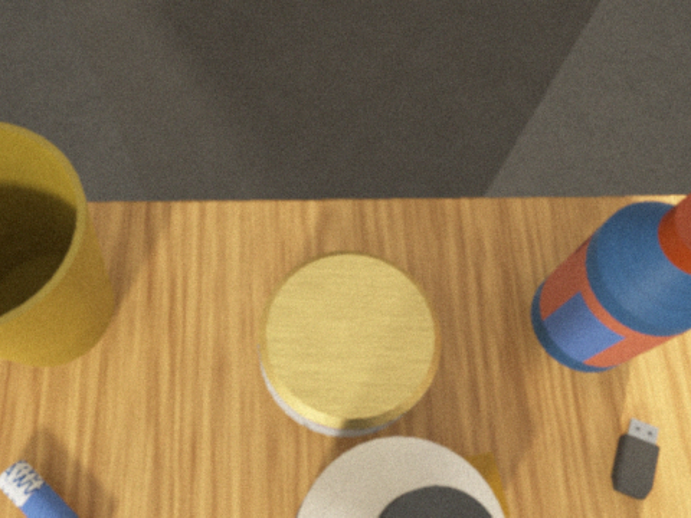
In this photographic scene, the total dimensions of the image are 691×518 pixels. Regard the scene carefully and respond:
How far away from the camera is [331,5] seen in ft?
2.35

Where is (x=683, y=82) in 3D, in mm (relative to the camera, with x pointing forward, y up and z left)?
(1445, 368, -704)

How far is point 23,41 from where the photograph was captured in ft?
4.43

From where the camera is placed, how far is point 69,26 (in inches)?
53.96

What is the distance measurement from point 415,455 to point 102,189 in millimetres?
1157

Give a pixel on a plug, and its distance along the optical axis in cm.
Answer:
(635,461), 33.1 cm

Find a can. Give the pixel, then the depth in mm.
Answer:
(349, 343), 314 mm

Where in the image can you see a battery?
(32, 492)

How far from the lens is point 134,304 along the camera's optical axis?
0.35 metres

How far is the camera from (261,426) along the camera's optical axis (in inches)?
13.05

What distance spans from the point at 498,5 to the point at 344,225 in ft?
1.52

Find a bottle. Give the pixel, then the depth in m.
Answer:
(641,279), 0.271 m

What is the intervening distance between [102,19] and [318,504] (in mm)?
655

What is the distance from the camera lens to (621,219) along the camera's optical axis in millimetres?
287

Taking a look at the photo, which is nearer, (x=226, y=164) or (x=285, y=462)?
(x=285, y=462)

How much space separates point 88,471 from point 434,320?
0.569 ft

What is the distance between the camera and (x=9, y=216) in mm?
315

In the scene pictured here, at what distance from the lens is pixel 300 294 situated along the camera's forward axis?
1.051 ft

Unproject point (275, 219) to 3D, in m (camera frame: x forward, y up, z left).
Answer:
(0.371, 0.021, 0.037)

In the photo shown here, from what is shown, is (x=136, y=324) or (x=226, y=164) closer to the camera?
(x=136, y=324)
